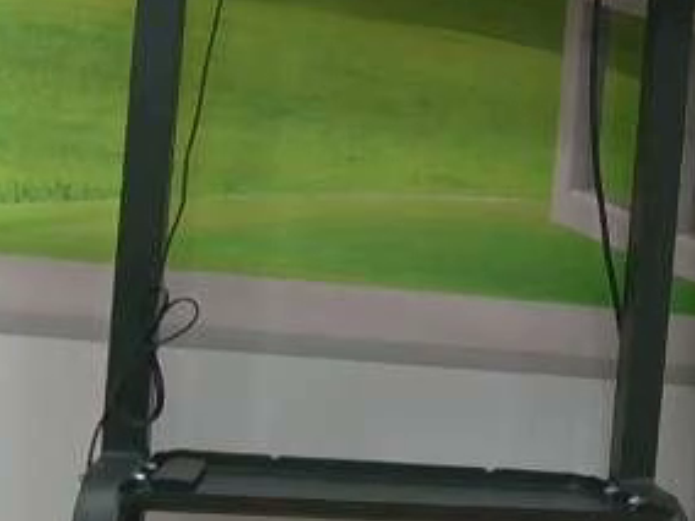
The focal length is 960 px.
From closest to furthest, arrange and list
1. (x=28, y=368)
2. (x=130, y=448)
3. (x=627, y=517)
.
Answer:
(x=627, y=517), (x=130, y=448), (x=28, y=368)

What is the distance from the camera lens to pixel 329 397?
42.96 inches

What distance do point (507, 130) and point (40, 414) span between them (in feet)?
1.976

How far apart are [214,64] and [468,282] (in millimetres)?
366

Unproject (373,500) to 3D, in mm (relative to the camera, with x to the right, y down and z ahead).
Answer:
(21, 200, 791)

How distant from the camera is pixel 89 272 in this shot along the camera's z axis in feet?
3.588

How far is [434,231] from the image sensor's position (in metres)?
1.104

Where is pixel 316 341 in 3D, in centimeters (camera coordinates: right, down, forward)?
(-3.2, 9.2, 109.5)

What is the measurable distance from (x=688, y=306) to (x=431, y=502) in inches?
18.97

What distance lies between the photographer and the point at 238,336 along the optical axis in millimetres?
1094

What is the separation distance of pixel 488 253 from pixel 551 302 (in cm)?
9.4

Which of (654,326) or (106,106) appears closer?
(654,326)

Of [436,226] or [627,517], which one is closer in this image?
[627,517]

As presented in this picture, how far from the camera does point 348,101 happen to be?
1112 mm

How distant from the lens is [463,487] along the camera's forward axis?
34.77 inches

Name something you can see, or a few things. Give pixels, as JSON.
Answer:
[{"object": "black TV stand", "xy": [375, 480]}]

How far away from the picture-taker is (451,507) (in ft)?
2.578

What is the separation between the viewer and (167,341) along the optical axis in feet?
3.504
